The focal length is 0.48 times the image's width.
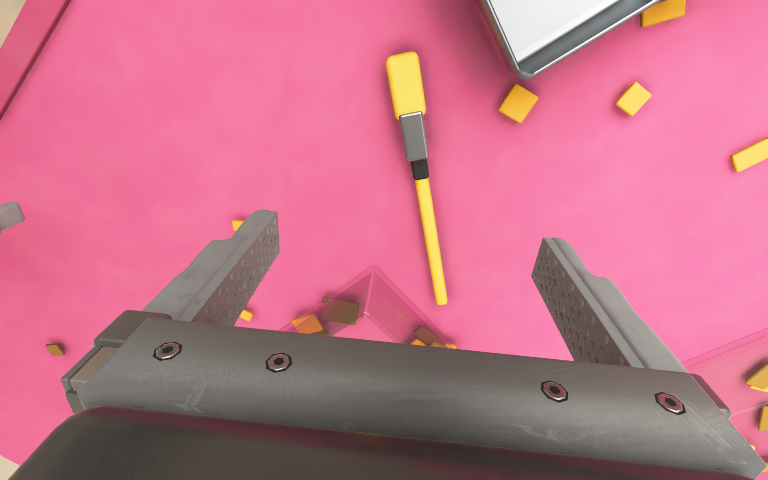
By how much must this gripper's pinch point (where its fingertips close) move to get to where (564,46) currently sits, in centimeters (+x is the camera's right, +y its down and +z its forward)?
(12.8, -15.0, 12.7)

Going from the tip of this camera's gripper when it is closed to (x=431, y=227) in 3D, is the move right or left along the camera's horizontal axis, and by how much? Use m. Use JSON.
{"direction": "right", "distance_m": 0.041}

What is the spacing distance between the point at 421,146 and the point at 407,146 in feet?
0.043

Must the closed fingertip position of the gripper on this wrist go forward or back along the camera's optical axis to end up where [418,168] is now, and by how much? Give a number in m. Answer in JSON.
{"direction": "forward", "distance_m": 0.207}

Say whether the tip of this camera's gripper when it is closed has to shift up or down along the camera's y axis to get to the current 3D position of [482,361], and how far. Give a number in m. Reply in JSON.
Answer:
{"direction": "down", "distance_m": 0.022}

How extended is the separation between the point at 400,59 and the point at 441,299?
0.856 ft

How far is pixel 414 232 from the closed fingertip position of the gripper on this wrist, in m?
0.259

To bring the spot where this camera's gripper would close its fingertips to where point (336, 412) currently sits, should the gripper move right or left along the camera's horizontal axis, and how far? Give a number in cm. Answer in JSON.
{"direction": "left", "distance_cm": 1.8}

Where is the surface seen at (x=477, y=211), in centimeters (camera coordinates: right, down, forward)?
(10.0, -3.0, 40.3)

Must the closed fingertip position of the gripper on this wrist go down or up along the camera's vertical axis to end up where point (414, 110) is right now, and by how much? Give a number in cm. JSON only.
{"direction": "up", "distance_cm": 11.8}

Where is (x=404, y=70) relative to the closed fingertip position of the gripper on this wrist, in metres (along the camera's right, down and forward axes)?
(0.008, -0.147, 0.162)

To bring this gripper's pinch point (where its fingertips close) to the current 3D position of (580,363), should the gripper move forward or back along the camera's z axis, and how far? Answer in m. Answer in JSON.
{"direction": "back", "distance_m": 0.088}

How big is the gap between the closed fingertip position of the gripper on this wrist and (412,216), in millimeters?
251

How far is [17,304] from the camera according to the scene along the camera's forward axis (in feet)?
1.707

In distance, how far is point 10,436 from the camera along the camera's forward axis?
26.66 inches

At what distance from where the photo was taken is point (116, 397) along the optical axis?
0.061 metres

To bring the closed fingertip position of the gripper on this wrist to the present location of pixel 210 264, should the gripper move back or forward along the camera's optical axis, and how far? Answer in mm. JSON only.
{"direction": "back", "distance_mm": 45}

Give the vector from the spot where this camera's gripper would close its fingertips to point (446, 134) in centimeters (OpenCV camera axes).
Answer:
(5.1, -10.4, 20.4)

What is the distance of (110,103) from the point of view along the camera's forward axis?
1.241 feet
